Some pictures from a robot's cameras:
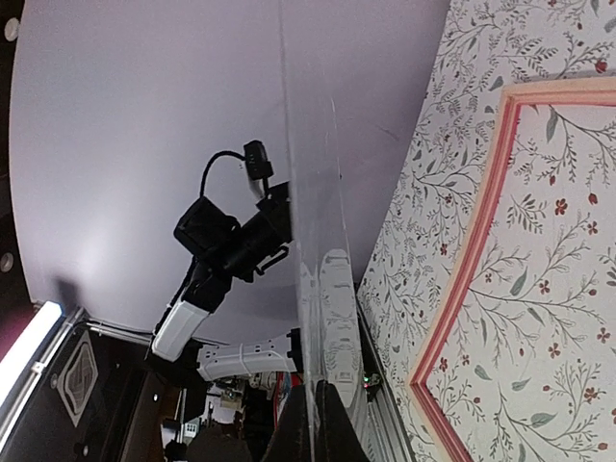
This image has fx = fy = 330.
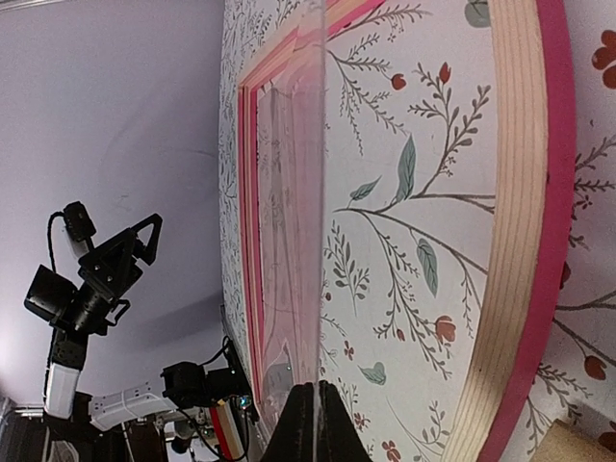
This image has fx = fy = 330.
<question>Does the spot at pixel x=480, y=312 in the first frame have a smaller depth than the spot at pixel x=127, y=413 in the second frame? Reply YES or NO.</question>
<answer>YES</answer>
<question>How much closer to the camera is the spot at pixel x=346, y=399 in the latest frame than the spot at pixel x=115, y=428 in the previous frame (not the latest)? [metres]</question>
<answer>3.403</answer>
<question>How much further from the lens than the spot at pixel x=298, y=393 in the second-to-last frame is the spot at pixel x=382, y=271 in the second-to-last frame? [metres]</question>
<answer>0.556</answer>
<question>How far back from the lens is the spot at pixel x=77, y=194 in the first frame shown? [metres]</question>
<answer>0.640</answer>
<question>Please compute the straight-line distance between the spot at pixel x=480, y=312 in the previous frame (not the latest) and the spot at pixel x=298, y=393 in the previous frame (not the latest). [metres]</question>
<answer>0.335</answer>
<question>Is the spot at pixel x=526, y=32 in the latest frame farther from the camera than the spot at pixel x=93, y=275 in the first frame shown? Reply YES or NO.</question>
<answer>NO</answer>
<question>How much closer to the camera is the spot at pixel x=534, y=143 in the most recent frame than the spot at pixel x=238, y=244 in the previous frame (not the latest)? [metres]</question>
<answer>0.382</answer>
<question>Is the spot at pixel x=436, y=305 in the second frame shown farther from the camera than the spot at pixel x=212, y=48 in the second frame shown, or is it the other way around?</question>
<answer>spot at pixel x=212, y=48 in the second frame shown</answer>
